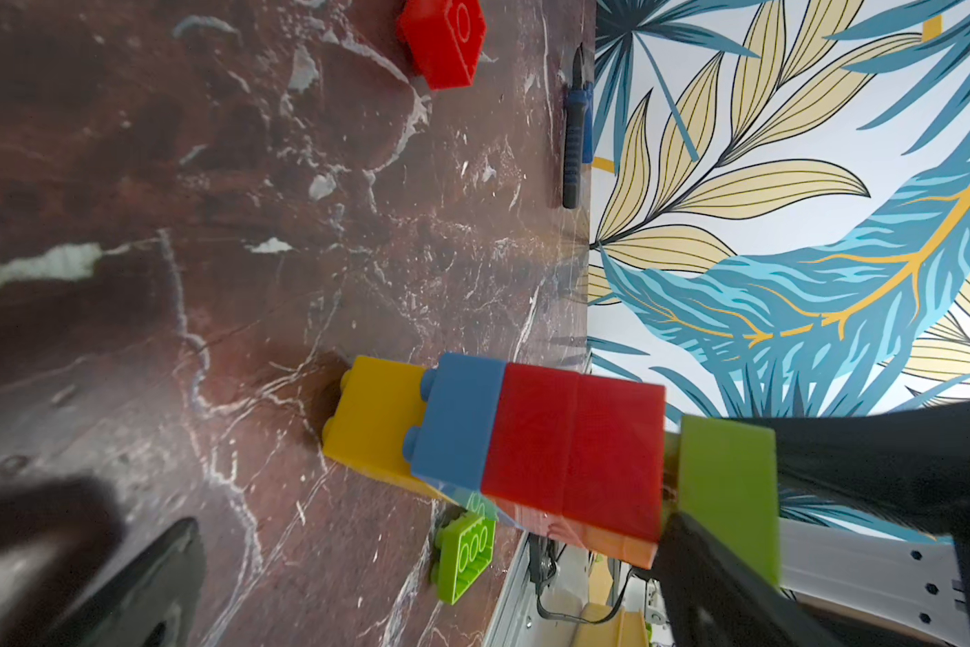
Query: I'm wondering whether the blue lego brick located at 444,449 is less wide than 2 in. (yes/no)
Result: Yes
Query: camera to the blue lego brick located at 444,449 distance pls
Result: Close to 0.116 m.
